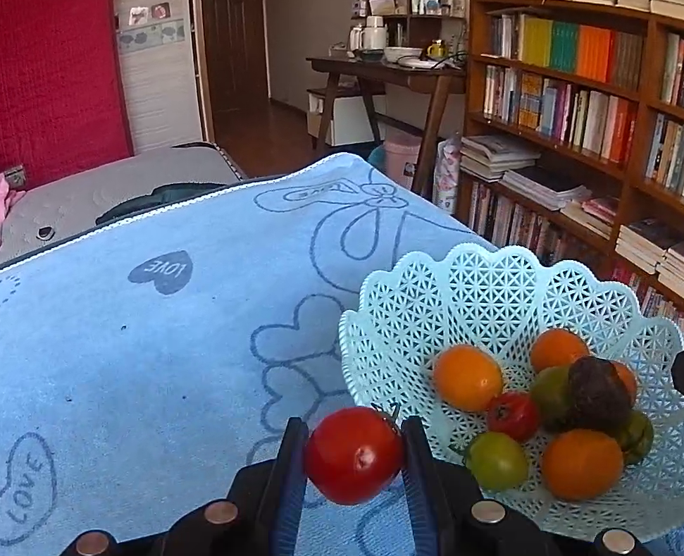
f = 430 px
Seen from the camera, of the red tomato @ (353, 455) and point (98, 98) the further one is point (98, 98).
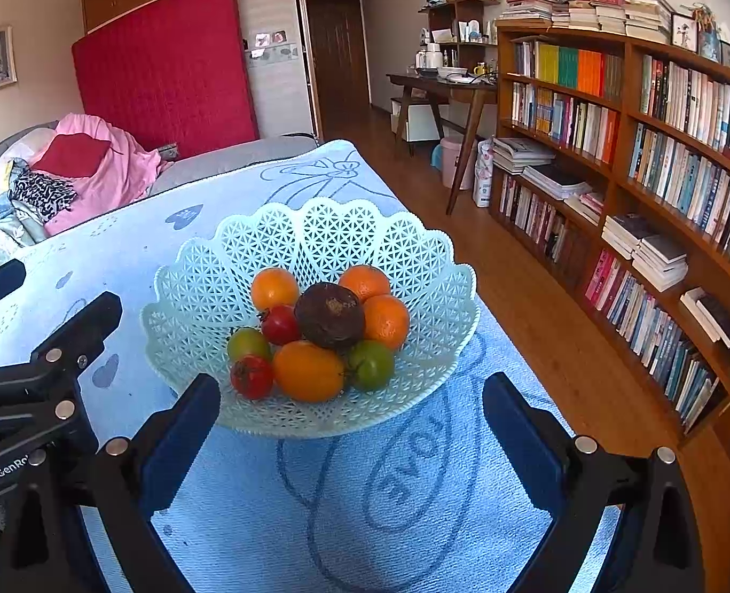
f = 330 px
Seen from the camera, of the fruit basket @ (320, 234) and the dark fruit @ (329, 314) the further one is the fruit basket.
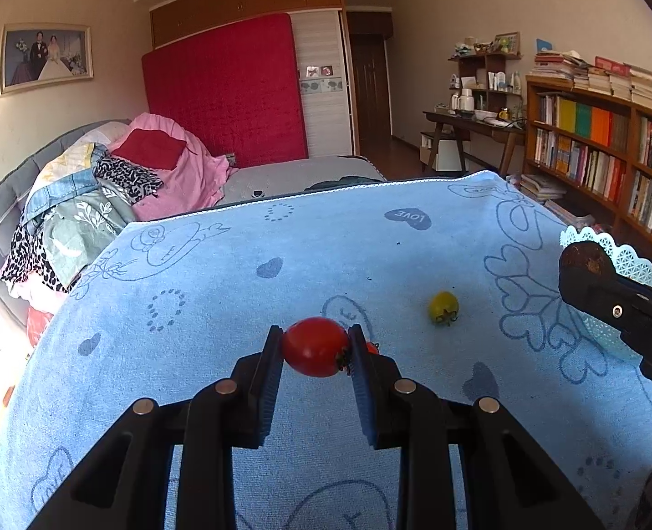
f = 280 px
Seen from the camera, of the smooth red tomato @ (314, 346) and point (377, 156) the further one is point (377, 156).
